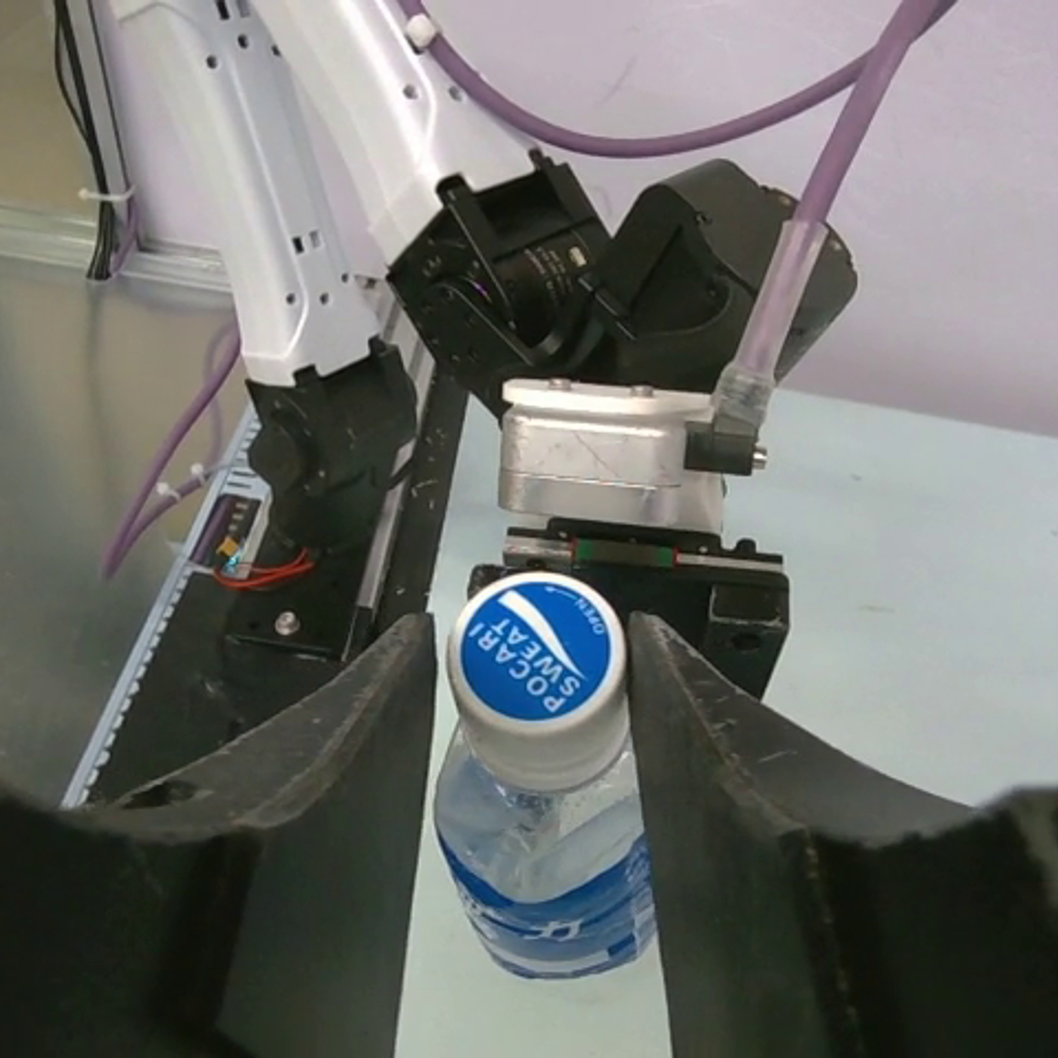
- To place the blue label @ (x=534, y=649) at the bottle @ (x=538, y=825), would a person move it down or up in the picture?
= down
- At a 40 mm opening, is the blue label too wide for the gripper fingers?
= nope
